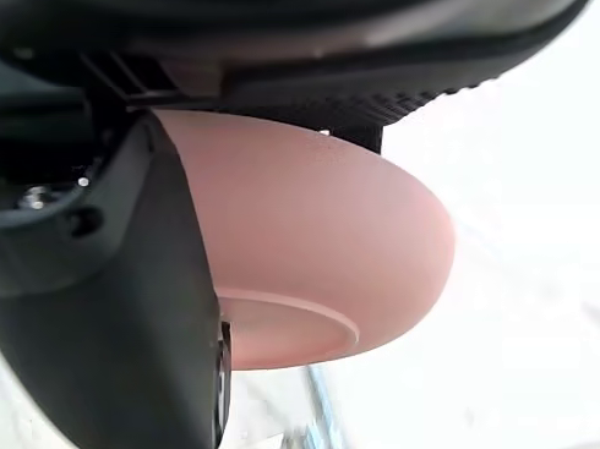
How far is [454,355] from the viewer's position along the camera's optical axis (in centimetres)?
42.3

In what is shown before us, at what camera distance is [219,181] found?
0.080 m

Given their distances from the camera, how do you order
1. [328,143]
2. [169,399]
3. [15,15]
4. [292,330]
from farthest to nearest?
[292,330] > [328,143] > [169,399] > [15,15]

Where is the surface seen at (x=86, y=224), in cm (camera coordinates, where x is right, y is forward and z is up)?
(-2.7, 4.4, 0.0)

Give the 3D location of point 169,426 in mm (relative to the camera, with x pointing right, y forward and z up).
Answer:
(-24, 67, -37)

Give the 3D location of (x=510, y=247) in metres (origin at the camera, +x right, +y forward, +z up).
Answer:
(0.225, 0.418, -0.025)

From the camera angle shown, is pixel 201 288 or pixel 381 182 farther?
pixel 381 182

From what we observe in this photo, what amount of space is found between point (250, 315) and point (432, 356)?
1.186ft

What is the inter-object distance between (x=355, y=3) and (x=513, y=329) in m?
0.438

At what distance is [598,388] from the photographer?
0.363 metres

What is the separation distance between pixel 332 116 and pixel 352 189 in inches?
0.72

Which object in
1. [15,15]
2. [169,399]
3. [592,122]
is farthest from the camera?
[592,122]

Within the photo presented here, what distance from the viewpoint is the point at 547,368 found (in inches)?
15.09

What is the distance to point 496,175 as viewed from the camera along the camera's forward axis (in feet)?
1.436

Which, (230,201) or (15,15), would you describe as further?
(230,201)

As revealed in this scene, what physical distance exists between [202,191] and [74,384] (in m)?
0.043

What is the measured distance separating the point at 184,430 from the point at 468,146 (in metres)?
0.466

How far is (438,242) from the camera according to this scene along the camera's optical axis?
112 mm

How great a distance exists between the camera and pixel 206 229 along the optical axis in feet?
0.273

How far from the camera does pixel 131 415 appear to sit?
62mm

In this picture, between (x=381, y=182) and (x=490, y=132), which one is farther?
(x=490, y=132)

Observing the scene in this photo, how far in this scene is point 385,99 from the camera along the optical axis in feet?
0.219
